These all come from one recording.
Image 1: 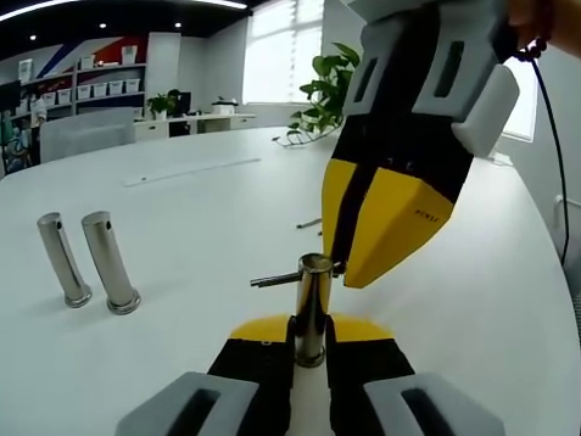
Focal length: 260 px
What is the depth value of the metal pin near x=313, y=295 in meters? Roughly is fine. about 0.1 meters
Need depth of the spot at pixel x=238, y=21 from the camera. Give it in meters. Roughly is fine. about 3.7 meters
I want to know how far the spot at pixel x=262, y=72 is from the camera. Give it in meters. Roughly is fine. about 3.6 meters
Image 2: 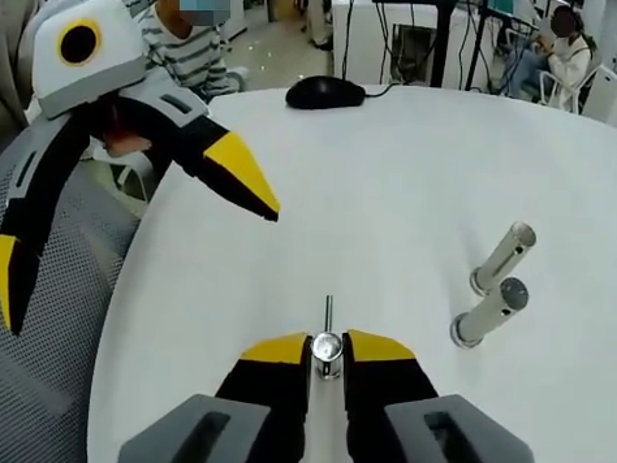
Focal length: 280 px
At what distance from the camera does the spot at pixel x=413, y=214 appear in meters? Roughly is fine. about 0.2 meters
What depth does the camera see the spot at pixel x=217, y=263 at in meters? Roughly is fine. about 0.2 meters
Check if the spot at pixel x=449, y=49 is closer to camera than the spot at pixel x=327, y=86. no
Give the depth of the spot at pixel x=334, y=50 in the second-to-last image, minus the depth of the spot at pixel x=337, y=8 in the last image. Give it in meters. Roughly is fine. 1.1 meters
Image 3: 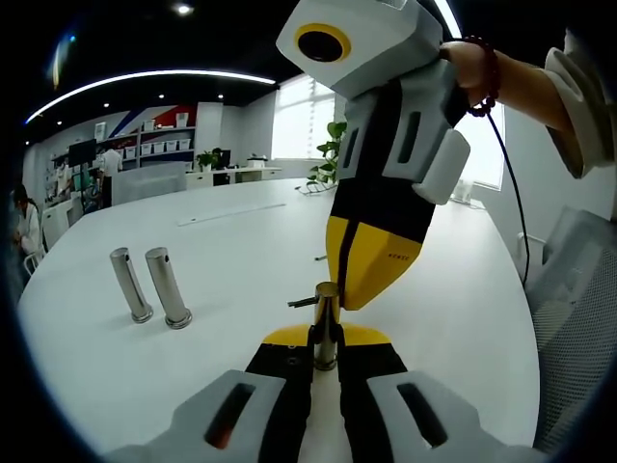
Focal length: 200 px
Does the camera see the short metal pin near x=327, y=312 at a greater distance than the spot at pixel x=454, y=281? no
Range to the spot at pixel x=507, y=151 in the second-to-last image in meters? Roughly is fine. about 0.3 meters
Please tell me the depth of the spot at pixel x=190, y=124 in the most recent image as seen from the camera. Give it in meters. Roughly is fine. about 3.8 meters
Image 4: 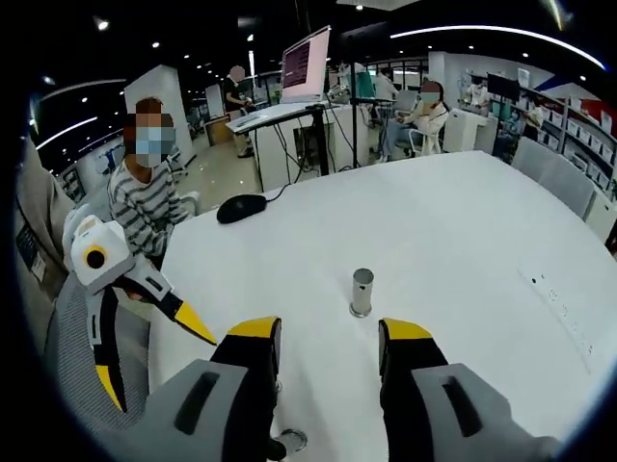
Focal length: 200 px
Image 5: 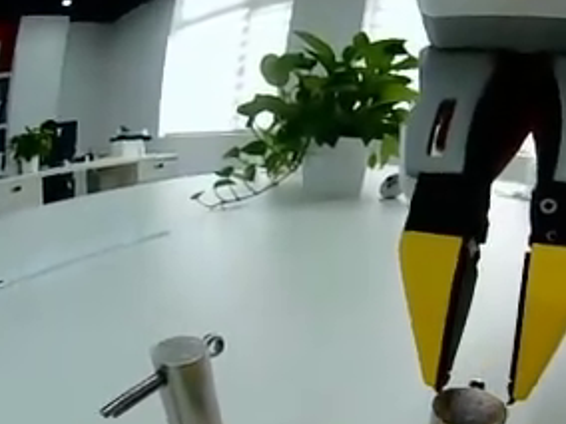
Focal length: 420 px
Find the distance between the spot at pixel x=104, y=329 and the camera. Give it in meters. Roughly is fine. about 0.3 meters
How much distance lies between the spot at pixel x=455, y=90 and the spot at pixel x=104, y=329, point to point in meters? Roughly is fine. about 0.3 meters
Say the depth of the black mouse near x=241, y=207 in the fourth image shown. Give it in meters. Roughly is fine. about 0.4 meters
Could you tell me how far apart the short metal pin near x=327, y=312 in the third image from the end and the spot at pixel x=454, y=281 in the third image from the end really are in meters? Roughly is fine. about 0.2 meters
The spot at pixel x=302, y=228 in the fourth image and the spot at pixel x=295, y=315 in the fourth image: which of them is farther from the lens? the spot at pixel x=302, y=228 in the fourth image
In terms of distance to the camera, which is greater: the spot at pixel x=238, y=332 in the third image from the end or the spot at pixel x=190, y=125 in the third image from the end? the spot at pixel x=190, y=125 in the third image from the end
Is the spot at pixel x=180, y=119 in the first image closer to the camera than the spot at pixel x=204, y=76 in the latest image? yes
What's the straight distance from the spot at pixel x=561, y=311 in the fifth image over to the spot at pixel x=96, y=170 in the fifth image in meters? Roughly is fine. about 4.0 meters
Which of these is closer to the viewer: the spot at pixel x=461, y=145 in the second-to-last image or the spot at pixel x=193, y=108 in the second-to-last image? the spot at pixel x=461, y=145 in the second-to-last image
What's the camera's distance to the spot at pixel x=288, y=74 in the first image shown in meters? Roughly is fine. about 3.2 meters
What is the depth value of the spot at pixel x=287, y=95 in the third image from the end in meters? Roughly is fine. about 3.5 meters
